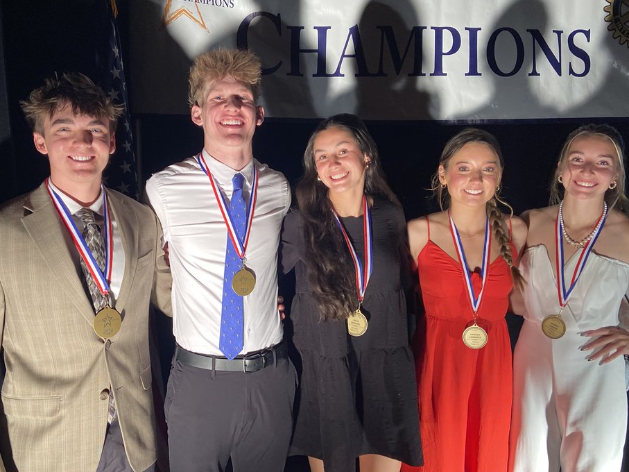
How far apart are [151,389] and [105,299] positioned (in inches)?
21.7

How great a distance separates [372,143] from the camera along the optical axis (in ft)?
8.93

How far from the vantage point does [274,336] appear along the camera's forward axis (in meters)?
2.52

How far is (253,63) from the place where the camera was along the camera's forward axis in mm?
2590

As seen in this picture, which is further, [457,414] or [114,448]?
[457,414]

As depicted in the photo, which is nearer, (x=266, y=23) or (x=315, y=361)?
(x=315, y=361)

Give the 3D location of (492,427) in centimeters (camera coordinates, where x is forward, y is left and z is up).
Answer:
(266, -86, -93)

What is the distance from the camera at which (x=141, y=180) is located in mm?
3479

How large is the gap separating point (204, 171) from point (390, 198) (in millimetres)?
961

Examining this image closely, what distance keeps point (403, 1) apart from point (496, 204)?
58.2 inches

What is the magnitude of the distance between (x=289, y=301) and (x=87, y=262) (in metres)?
1.73

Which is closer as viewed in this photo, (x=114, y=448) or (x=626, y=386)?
(x=114, y=448)

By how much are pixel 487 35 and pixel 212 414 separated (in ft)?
9.47

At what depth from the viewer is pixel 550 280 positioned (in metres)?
2.79

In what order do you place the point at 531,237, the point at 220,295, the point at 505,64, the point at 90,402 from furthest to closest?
the point at 505,64 > the point at 531,237 > the point at 220,295 > the point at 90,402

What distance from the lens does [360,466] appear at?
2717 millimetres

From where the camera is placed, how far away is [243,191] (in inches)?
99.1

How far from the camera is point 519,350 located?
2843 millimetres

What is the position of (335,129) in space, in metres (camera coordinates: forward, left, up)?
(2.62, -0.10, 0.50)

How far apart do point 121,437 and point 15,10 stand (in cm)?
198

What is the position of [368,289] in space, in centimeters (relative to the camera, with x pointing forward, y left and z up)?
(257, -25, -25)

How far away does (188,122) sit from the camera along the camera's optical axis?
11.3 ft

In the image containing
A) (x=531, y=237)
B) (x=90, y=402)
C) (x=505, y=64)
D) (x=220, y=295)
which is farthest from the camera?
(x=505, y=64)
